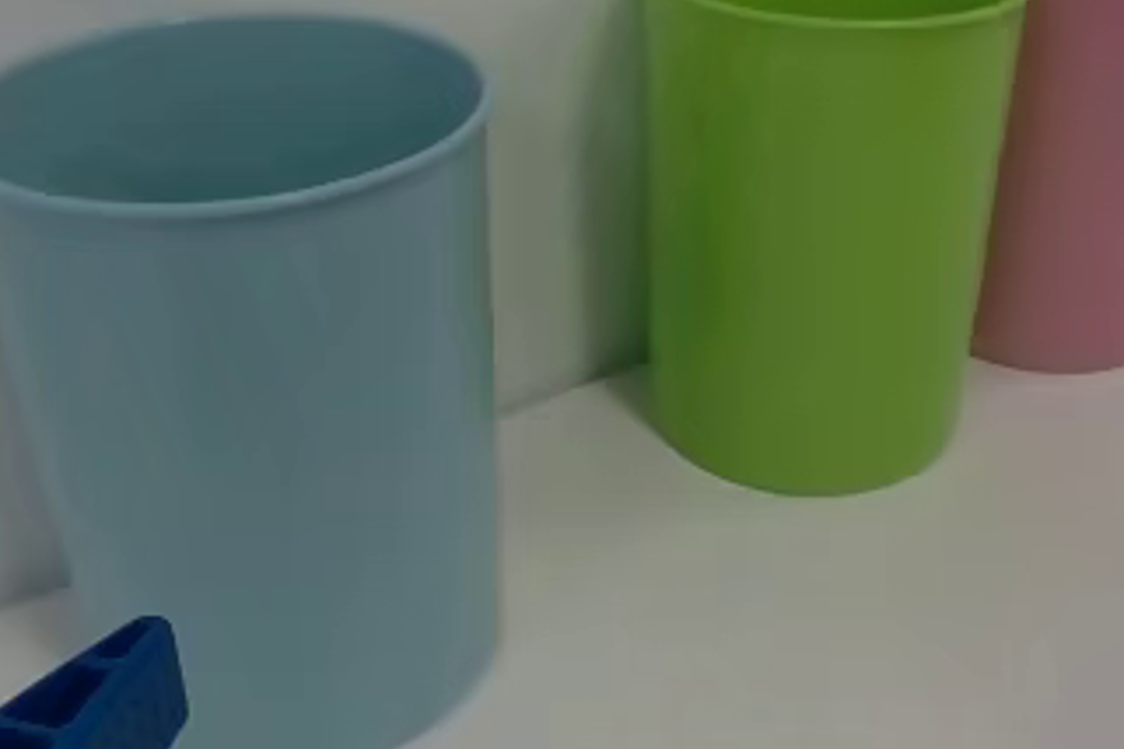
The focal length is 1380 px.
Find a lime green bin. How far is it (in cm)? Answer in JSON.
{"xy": [821, 148], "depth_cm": 53.3}
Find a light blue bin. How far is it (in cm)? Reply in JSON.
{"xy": [246, 341], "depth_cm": 38.5}
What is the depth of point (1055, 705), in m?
0.510
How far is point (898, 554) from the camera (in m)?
0.584
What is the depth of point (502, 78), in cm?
59.3
